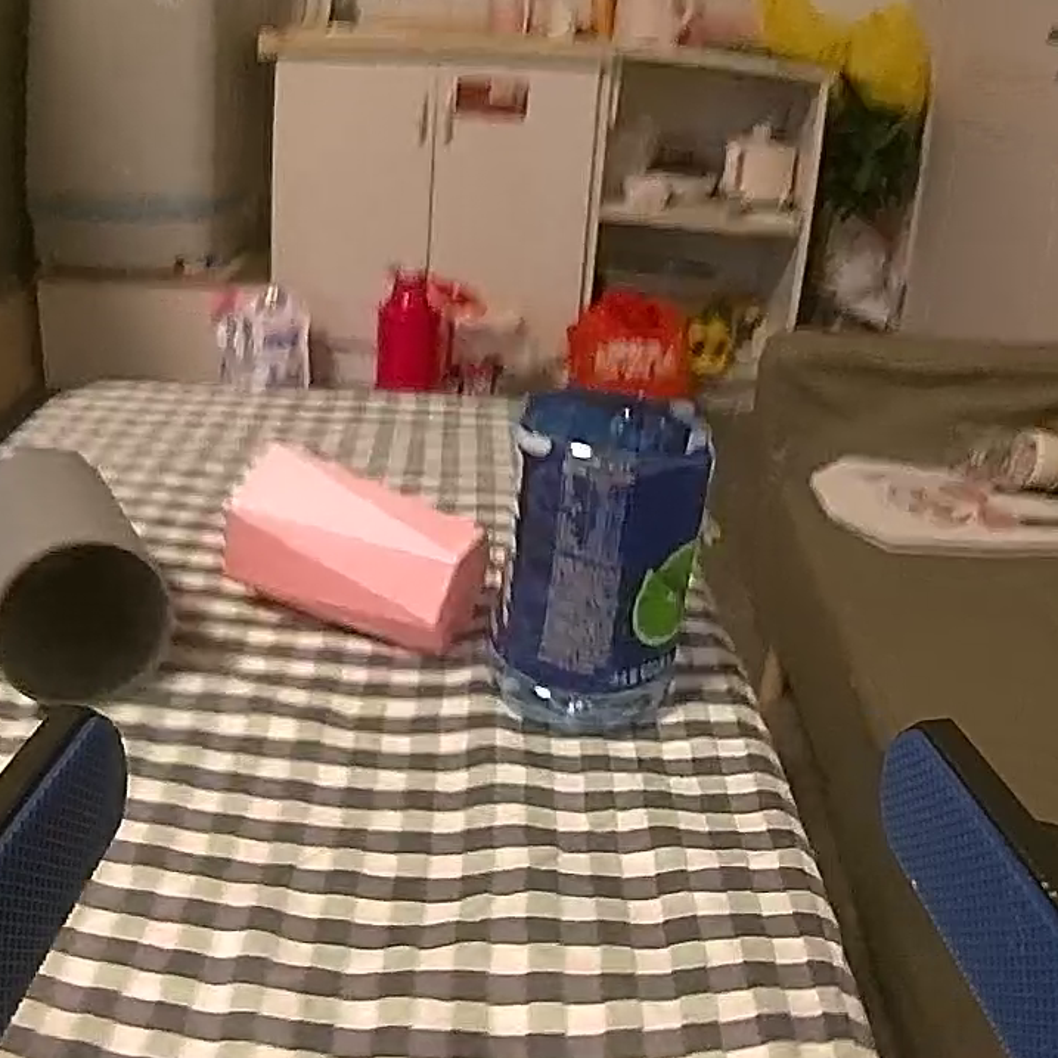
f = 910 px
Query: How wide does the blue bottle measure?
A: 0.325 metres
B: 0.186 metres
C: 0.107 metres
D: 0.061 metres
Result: D: 0.061 metres
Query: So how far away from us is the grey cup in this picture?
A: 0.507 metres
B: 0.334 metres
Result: B: 0.334 metres
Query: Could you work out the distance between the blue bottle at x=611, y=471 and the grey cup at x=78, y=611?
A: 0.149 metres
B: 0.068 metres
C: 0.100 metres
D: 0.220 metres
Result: D: 0.220 metres
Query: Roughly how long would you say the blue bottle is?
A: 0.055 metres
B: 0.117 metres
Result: B: 0.117 metres
